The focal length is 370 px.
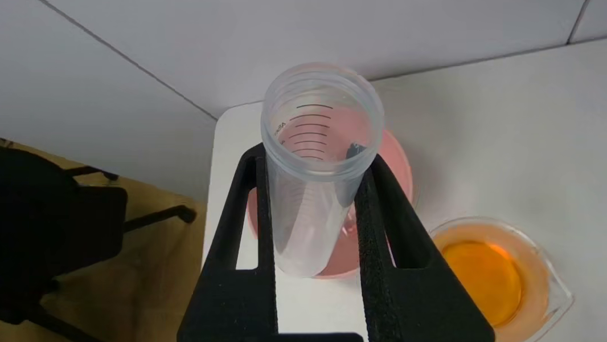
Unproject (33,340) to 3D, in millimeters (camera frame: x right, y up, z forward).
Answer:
(-1138, -714, 1468)

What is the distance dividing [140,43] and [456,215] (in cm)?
33.9

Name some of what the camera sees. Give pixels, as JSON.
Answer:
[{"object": "emptied clear test tube", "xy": [319, 154]}]

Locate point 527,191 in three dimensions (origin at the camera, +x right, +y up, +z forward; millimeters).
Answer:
(195, -18, 332)

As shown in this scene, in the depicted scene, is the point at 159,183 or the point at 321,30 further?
the point at 159,183

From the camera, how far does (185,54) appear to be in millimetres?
359

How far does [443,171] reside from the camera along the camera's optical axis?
36.2cm

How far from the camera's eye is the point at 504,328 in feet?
1.001

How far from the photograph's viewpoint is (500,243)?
326 millimetres

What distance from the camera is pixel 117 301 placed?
4.666ft

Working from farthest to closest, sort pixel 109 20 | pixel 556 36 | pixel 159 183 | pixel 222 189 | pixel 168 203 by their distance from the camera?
pixel 168 203 → pixel 159 183 → pixel 222 189 → pixel 556 36 → pixel 109 20

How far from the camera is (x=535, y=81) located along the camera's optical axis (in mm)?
354

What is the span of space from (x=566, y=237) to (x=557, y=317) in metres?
0.064

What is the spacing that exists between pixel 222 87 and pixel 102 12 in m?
0.152

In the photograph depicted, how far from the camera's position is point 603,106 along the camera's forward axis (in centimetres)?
32.9

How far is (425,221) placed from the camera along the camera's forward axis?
1.168ft

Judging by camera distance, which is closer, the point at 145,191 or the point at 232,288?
the point at 232,288

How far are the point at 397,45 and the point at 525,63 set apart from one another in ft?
0.412
